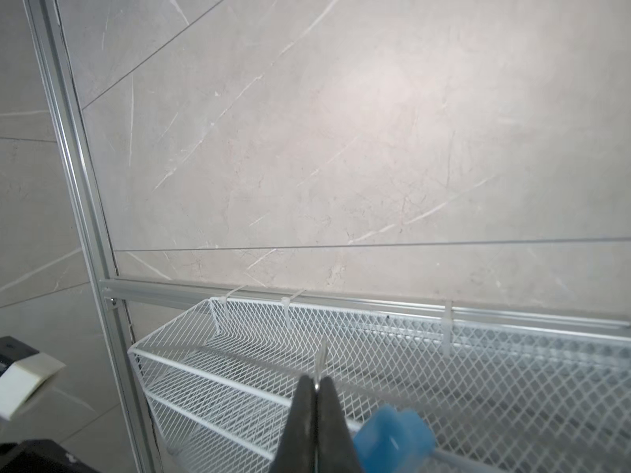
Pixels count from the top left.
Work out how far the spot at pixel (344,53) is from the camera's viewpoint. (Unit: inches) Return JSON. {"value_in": 8.9}
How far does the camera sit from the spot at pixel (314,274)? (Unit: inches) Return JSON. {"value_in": 11.3}
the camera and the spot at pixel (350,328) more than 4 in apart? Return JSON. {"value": true}
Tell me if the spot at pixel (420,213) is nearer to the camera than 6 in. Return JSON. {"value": false}
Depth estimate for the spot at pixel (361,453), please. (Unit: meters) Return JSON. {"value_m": 0.136}
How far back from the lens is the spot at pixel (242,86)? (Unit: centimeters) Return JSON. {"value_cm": 29.1}
